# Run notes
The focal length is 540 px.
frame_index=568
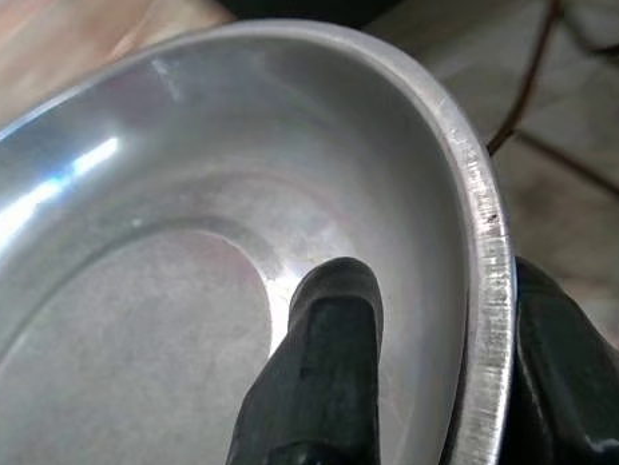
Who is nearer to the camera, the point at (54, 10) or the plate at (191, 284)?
The plate at (191, 284)

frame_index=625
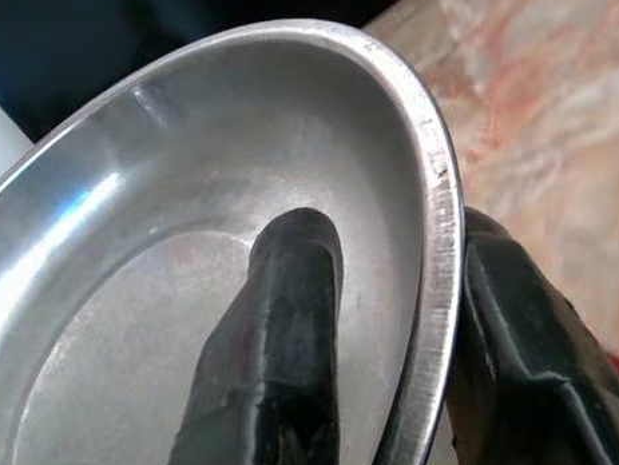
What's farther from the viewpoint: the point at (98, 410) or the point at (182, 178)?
The point at (182, 178)

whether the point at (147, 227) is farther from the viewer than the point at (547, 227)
No

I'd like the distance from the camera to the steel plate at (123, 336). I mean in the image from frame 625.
Approximately 16.5cm

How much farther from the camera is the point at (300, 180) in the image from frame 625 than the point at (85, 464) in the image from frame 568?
2.4cm

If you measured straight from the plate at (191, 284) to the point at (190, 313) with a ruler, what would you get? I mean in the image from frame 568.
Approximately 1.0cm

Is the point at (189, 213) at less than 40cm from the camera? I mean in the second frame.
Yes

